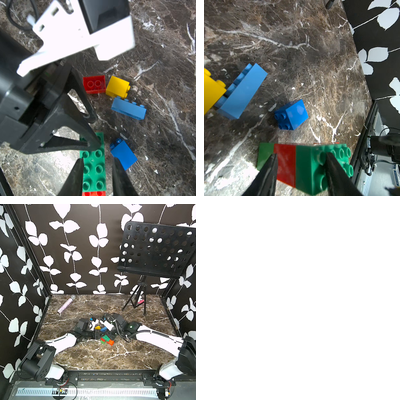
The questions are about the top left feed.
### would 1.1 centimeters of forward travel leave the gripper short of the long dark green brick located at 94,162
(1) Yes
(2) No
1

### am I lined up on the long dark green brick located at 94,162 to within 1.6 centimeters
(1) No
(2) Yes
1

